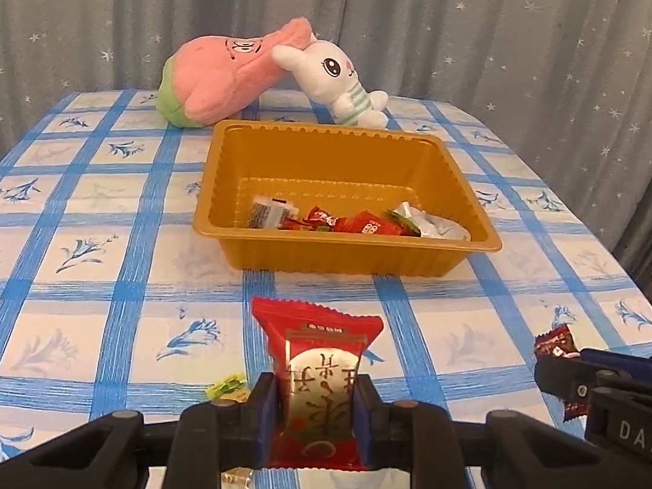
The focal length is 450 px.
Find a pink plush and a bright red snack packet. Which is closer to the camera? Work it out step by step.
Pink plush: at (221, 79), depth ≈ 55.6 cm
Bright red snack packet: at (317, 369), depth ≈ 14.4 cm
Depths: 14.4 < 55.6
Closer: bright red snack packet
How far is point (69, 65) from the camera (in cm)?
72.2
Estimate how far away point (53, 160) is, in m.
0.518
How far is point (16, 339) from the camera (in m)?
0.308
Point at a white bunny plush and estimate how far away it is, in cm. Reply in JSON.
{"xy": [335, 79], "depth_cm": 57.7}
